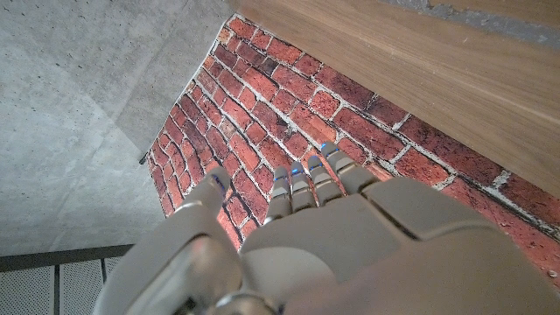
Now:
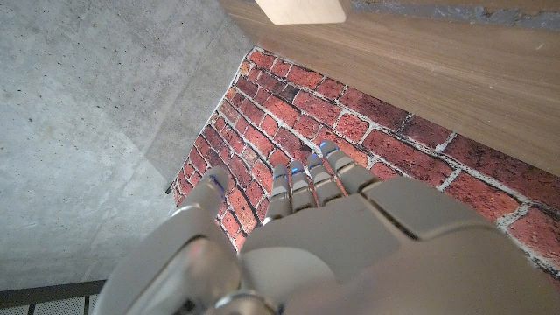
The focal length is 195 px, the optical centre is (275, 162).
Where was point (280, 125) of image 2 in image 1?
[258, 99]
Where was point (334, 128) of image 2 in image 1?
[309, 104]
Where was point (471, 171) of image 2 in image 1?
[417, 147]
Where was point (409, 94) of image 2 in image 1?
[375, 75]
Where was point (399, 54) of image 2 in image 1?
[366, 36]
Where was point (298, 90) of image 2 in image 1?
[277, 64]
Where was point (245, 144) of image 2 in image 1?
[223, 116]
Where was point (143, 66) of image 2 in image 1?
[110, 23]
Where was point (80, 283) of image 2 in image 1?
[48, 252]
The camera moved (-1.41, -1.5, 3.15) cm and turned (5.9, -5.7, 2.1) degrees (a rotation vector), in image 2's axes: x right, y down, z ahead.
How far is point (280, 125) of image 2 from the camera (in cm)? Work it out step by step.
Same point in image 1: (258, 99)
Lens distortion: small
Corrected for the turn = (258, 99) rotated by (-5.9, 5.7, -2.1) degrees = (276, 121)
Parallax in x = 276 - 280 = -4 px, too small to triangulate
Estimated depth ≈ 72.2 cm
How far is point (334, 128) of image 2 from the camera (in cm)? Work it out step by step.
Same point in image 1: (309, 104)
Lens distortion: small
Corrected for the turn = (309, 104) rotated by (-5.9, 5.7, -2.1) degrees = (326, 123)
Parallax in x = 326 - 334 = -8 px, too small to triangulate
Estimated depth ≈ 57.9 cm
